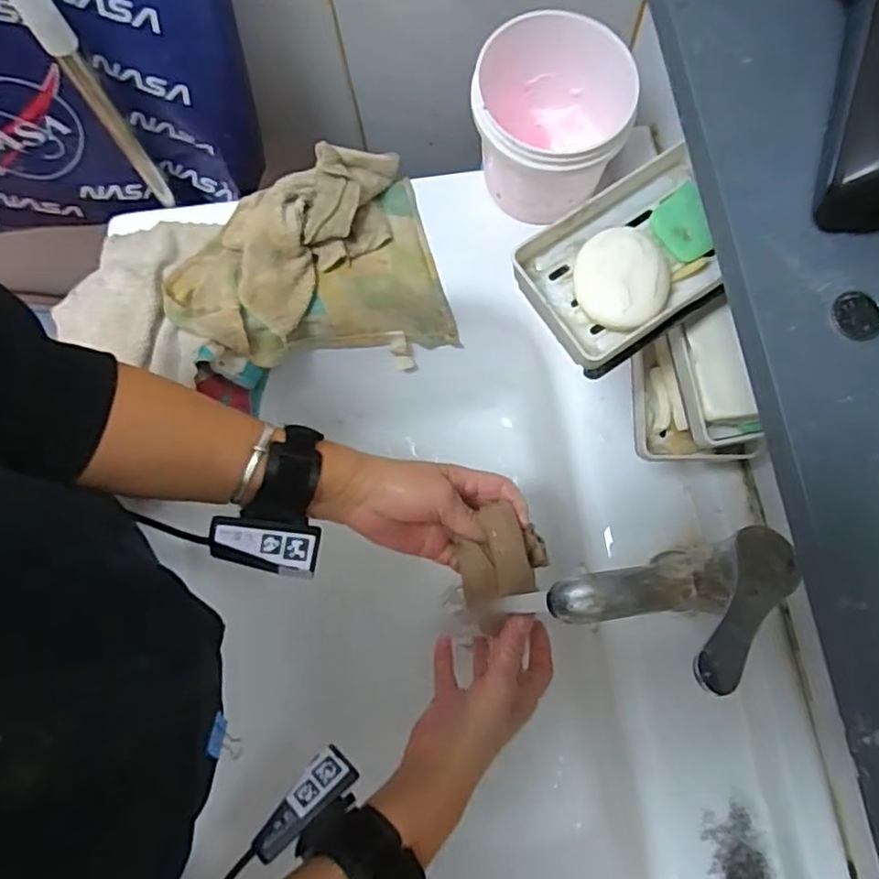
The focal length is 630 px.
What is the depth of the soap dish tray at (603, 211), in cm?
35.7
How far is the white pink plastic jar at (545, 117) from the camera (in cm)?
52.9
